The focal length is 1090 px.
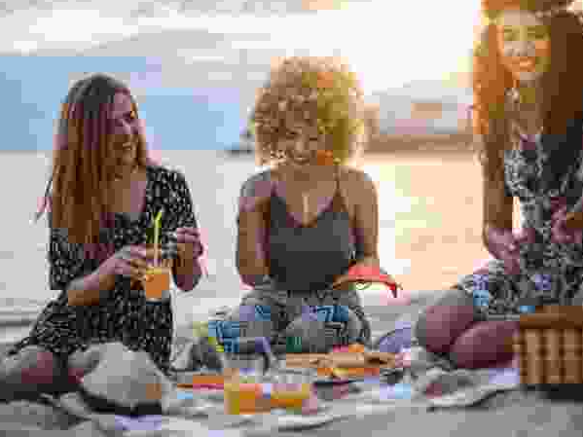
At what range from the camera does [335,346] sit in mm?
4036

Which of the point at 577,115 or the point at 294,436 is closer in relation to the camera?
the point at 294,436

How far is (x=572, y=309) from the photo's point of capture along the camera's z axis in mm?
2896

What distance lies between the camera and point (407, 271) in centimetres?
734

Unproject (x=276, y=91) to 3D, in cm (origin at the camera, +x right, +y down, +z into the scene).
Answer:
(-6, -49, 424)

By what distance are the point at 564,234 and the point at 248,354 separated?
3.92ft

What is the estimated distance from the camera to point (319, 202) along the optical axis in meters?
4.12

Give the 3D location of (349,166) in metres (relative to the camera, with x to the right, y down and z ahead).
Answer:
(0.23, -0.20, 4.29)

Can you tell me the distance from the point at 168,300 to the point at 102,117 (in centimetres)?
63

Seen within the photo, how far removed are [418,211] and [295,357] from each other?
313 inches

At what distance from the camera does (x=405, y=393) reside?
3.27 m

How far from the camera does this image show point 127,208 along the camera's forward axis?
3.57 m

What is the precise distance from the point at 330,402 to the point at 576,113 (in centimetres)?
120

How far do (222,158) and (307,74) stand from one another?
33.5 meters

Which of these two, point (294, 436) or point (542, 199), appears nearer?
point (294, 436)

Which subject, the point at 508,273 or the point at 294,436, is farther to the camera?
the point at 508,273

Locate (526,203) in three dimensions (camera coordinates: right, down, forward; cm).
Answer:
(77, -5, 358)

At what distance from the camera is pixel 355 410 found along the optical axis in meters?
3.08

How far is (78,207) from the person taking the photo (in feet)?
11.5

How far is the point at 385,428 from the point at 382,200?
10.8 m

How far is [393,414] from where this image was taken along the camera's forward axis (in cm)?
297
